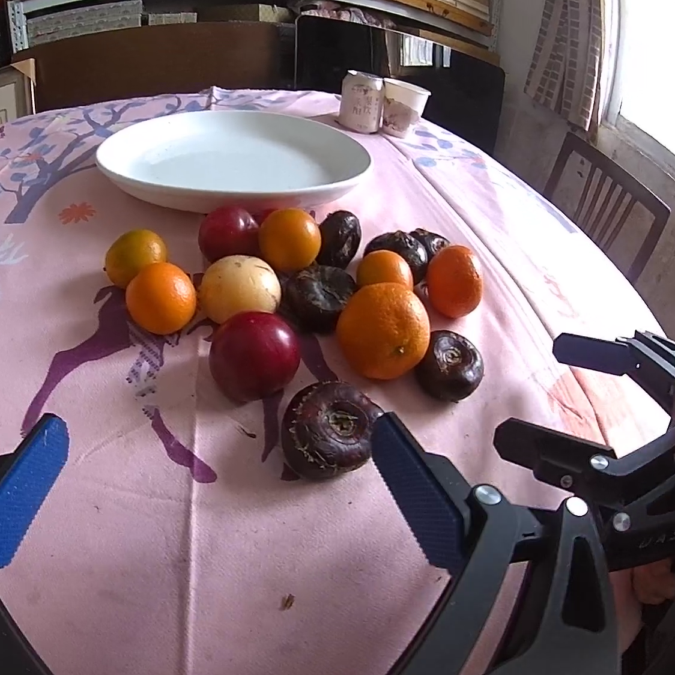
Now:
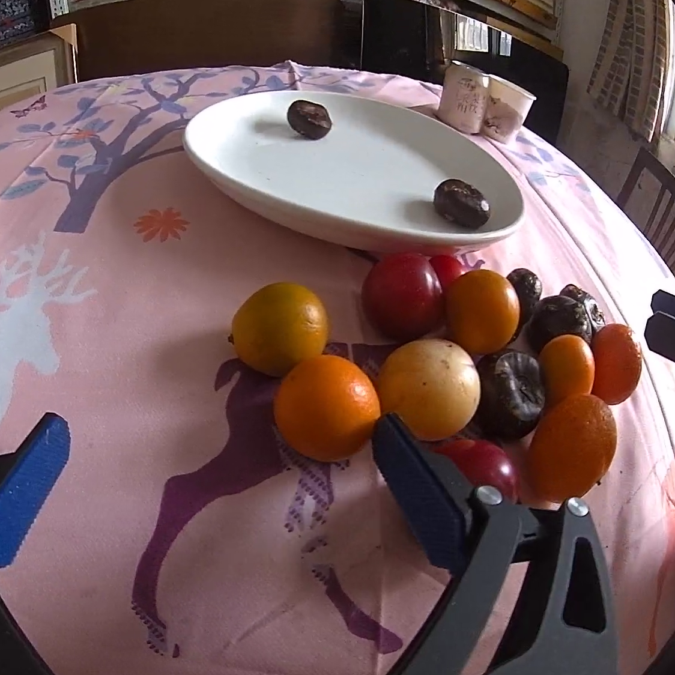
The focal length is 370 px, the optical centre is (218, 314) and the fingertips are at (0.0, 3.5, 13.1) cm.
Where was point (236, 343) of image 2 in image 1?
[107, 269]
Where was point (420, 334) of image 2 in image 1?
[230, 254]
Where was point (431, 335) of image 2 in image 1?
[238, 254]
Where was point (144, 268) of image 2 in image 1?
[61, 240]
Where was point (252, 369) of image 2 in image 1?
[119, 288]
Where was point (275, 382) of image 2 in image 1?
[127, 287]
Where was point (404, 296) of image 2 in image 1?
[221, 231]
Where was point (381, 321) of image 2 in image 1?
[209, 252]
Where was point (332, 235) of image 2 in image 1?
[193, 205]
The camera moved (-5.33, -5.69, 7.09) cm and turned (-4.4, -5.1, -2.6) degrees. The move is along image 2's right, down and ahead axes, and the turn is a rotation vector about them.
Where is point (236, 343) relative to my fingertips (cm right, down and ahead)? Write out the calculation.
In image 1: (107, 269)
Lens distortion: small
With the camera's turn undone = (107, 269) rotated by (4.4, 5.1, 2.6) degrees = (144, 237)
Parallax in y = 237 - 343 = -106 px
Pixels from centre = 237 - 314 = -77 px
Depth = (focal length * move down - pixels from centre * move ahead) / parallax = (370 * (-5.69) - (-77) * 7.09) / (-106) = (-2105.3 - (-545.93)) / (-106) = -1559.37 / (-106) = 14.7 cm
Right of the camera = (x - centre x) * depth / focal length = (236 - 218) * 14.7 / 370 = 0.7 cm
Down from the camera = (y - centre y) * depth / focal length = (343 - 314) * 14.7 / 370 = 1.2 cm
Offset = (right, down, depth) - fingertips = (0.7, 1.2, 14.7) - (0.0, 3.5, 13.1) = (0.7, -2.3, 1.6) cm
Between the fingers? no
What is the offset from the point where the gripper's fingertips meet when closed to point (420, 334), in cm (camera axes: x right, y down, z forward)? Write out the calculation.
In image 1: (230, 254)
Lens distortion: too large to triangulate
Depth by eye: about 14.1 cm
Right of the camera: about 8.6 cm
Down from the camera: about 0.8 cm
Offset = (right, down, depth) - fingertips = (8.6, 0.8, 14.1) - (0.0, 3.5, 13.1) = (8.6, -2.7, 1.0) cm
Between the fingers? no
